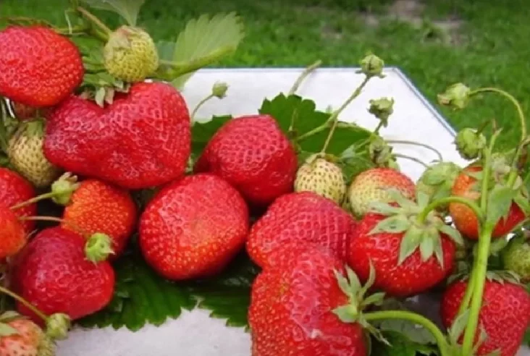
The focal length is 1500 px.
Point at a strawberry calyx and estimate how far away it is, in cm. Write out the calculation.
Location: (414, 226)
Edges: (374, 202), (462, 244)
Size in the image = √((462 - 374)² + (244 - 202)²) = 98 px
Real size ≈ 3.4 cm
Depth = focal length × real size / size in the image = 1500 × 3.4 / 98 = 52.0 cm
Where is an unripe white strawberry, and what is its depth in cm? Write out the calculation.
Location: (321, 178)
Edges: (300, 167), (345, 192)
Size in the image = √((345 - 300)² + (192 - 167)²) = 51 px
Real size ≈ 2.0 cm
Depth = focal length × real size / size in the image = 1500 × 2.0 / 51 = 58.8 cm
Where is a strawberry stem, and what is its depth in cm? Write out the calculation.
Location: (341, 109)
Edges: (320, 151), (366, 75)
Size in the image = √((366 - 320)² + (151 - 75)²) = 89 px
Real size ≈ 3.7 cm
Depth = focal length × real size / size in the image = 1500 × 3.7 / 89 = 62.4 cm
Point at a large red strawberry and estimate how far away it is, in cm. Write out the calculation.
Location: (123, 136)
Edges: (45, 142), (190, 133)
Size in the image = √((190 - 45)² + (142 - 133)²) = 145 px
Real size ≈ 5.4 cm
Depth = focal length × real size / size in the image = 1500 × 5.4 / 145 = 55.9 cm
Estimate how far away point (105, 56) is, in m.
0.56
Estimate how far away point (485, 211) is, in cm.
50.8
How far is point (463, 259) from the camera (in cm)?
54.6
